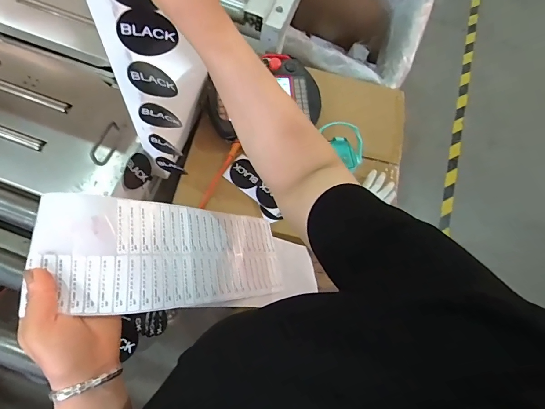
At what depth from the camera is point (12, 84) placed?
2.284ft

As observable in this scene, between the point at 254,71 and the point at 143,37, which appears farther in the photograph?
the point at 143,37

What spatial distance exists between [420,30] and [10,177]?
1264 mm

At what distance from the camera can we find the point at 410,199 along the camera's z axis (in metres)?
1.532

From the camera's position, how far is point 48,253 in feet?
0.910

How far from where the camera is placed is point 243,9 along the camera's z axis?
884 mm

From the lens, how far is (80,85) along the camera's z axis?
72.0cm

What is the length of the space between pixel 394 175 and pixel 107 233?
79.2 cm

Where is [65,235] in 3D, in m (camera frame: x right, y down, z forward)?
(-0.179, 0.027, 0.278)

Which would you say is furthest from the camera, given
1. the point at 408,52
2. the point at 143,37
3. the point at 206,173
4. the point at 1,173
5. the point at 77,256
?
the point at 408,52

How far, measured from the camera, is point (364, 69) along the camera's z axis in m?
1.092

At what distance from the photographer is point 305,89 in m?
0.872

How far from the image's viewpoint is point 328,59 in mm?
1094

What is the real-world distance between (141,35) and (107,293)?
0.335 m

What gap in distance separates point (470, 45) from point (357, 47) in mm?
966

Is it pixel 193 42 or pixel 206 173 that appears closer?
pixel 193 42

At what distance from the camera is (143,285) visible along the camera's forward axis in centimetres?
30.9

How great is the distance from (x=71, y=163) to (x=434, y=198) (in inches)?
57.62

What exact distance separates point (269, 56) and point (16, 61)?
0.592 meters

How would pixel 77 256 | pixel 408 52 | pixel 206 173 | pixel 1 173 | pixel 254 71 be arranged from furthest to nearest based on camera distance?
pixel 408 52
pixel 206 173
pixel 1 173
pixel 254 71
pixel 77 256

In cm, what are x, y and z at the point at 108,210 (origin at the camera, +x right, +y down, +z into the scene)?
(-14.8, 0.6, 29.4)

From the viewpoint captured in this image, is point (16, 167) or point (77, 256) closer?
point (77, 256)

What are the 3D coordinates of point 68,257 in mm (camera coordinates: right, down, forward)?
(-177, 46, 280)
